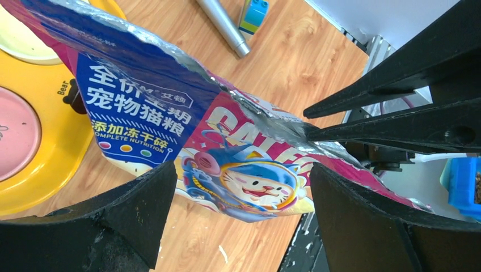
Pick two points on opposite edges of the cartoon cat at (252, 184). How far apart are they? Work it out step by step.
Physical size ~ 12.1 cm
Edges: (186, 156), (294, 203)
Size in pixels = sqrt((294 - 186)**2 + (203 - 156)**2) = 118 px
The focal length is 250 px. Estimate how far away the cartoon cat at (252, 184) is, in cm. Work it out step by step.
Depth = focal length * physical size / size in pixels = 250 * 12.1 / 118 = 25.6 cm
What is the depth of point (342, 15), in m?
0.609
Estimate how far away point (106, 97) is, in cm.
19.9
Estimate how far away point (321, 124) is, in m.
0.525
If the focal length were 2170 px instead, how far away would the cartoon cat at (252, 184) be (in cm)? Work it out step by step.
Depth = focal length * physical size / size in pixels = 2170 * 12.1 / 118 = 222.5 cm
